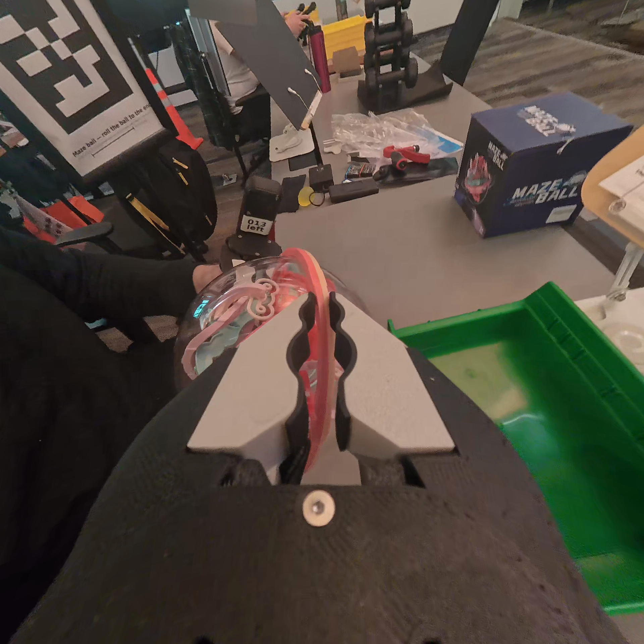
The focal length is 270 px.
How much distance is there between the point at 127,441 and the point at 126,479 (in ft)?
1.188

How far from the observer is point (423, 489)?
53 mm

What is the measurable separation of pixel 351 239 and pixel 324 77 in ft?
3.660

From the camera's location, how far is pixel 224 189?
244.0 centimetres

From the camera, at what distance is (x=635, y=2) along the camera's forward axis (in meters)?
2.970

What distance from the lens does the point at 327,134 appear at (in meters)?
1.020

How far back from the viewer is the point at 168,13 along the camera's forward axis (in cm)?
245.2

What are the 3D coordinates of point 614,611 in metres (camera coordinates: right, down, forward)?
(0.200, 0.198, 0.185)

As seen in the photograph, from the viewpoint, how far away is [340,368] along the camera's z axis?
0.516 ft

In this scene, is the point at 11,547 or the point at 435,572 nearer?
the point at 435,572

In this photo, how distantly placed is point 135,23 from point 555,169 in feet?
12.570

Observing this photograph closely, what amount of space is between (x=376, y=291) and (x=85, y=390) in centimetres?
45.6

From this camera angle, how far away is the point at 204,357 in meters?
0.167

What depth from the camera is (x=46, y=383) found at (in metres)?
0.292

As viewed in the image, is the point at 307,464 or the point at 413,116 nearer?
the point at 307,464

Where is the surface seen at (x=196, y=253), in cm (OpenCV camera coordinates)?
(-42.7, -23.4, 91.7)

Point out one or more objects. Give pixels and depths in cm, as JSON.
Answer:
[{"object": "blue box", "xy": [529, 167], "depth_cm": 43.1}, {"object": "green bin", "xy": [557, 348], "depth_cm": 34.6}, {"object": "grey table", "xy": [400, 244], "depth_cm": 58.1}]

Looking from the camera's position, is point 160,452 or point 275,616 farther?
point 160,452
